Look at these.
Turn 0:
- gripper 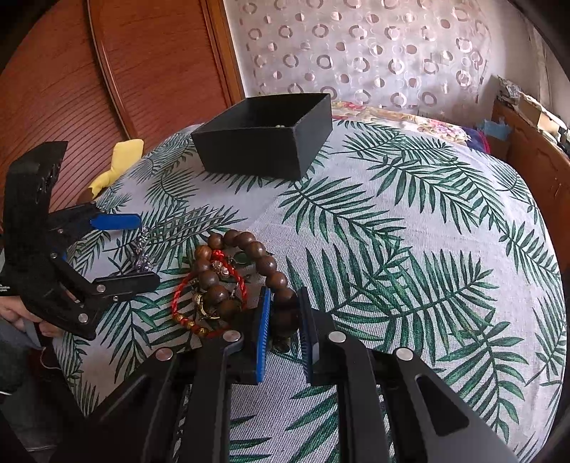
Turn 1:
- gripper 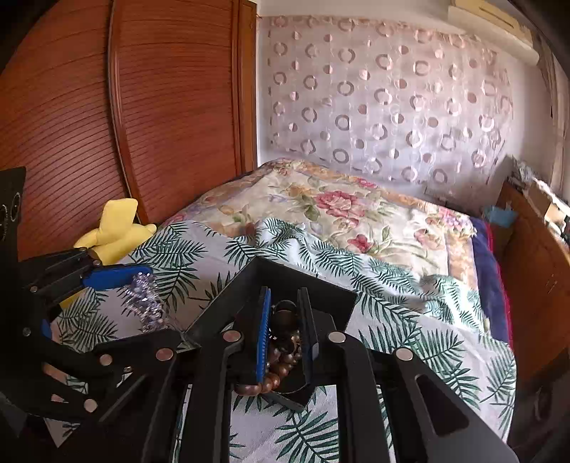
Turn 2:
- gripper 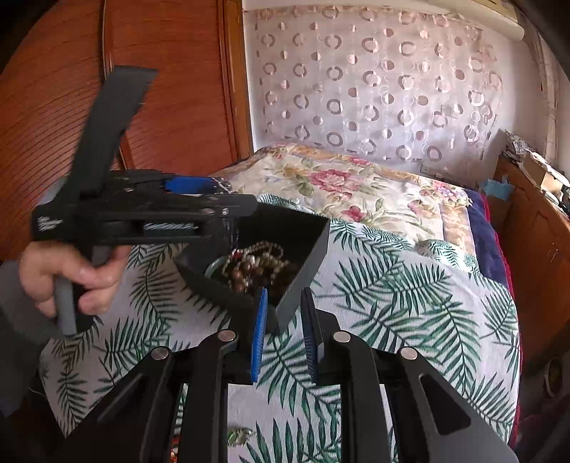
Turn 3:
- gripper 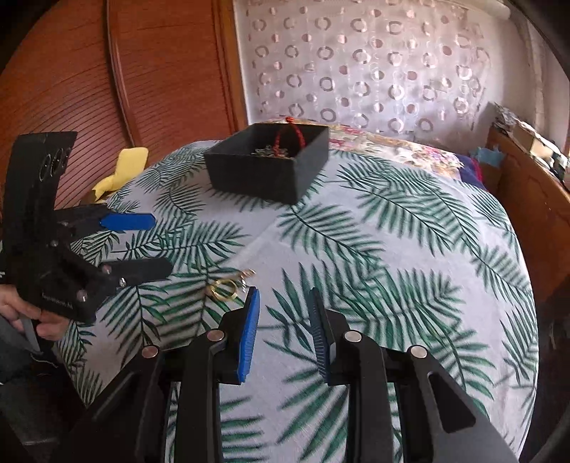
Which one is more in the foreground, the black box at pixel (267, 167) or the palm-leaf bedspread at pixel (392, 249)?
The palm-leaf bedspread
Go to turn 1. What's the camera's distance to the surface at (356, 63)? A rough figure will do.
51 inches
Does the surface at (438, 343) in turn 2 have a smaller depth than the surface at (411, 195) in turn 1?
Yep
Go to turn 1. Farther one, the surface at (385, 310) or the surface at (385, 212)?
The surface at (385, 212)
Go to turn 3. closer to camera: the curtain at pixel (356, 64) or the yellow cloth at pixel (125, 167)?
The yellow cloth
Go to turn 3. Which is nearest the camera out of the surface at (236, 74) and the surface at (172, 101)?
The surface at (172, 101)
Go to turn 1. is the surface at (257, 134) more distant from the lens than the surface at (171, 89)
Yep
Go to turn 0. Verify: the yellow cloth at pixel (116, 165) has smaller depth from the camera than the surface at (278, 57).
Yep
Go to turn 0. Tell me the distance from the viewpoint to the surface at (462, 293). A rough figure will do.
4 inches
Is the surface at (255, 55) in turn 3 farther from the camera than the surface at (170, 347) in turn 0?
Yep
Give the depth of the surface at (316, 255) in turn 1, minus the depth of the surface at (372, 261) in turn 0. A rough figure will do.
23 inches
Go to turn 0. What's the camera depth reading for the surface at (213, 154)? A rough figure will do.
9 inches
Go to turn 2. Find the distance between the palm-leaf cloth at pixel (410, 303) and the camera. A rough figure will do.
8 inches
